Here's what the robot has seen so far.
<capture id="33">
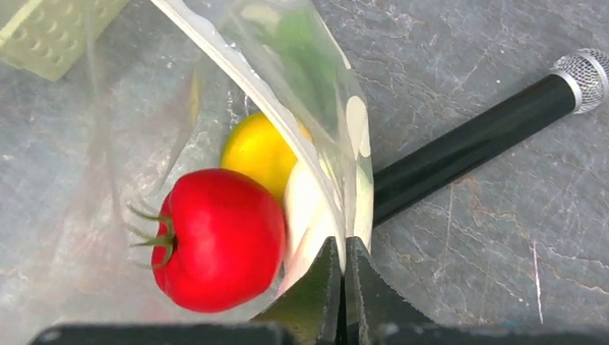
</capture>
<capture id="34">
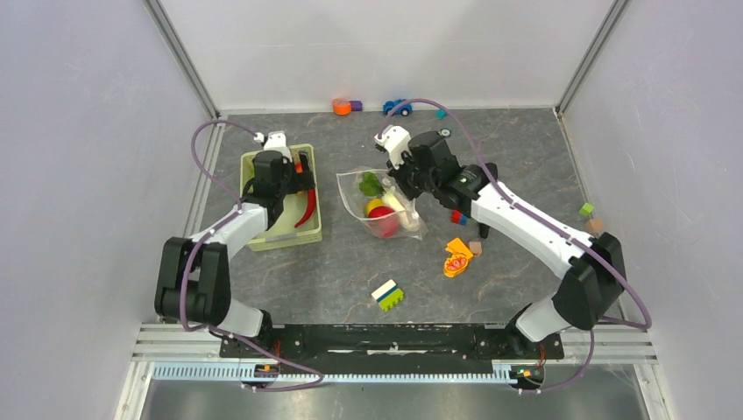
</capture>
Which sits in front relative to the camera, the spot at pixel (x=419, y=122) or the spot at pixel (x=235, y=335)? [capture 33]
the spot at pixel (x=235, y=335)
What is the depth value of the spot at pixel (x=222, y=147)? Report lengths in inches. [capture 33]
13.5 inches
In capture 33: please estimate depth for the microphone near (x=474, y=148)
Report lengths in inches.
12.6 inches
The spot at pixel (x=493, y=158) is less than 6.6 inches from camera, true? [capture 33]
nope
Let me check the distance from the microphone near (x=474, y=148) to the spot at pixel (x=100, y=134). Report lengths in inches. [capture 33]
10.9 inches
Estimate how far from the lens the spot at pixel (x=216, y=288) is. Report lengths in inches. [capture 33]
9.3 inches
